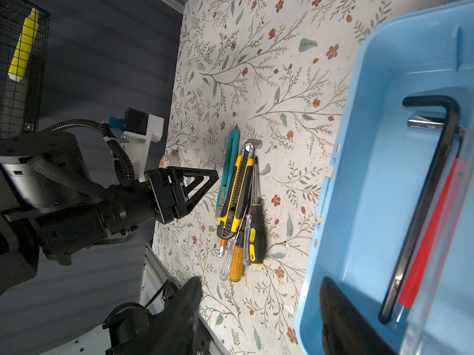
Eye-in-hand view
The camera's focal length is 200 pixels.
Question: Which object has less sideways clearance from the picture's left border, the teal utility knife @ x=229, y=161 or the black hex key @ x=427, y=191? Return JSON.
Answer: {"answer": "the teal utility knife"}

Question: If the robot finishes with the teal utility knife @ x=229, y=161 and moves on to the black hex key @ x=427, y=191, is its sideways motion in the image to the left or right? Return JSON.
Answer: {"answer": "right"}

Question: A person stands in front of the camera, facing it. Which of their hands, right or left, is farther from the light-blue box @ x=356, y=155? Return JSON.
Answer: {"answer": "right"}

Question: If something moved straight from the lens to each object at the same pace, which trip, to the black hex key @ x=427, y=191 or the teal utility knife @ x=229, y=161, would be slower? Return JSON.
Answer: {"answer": "the teal utility knife"}

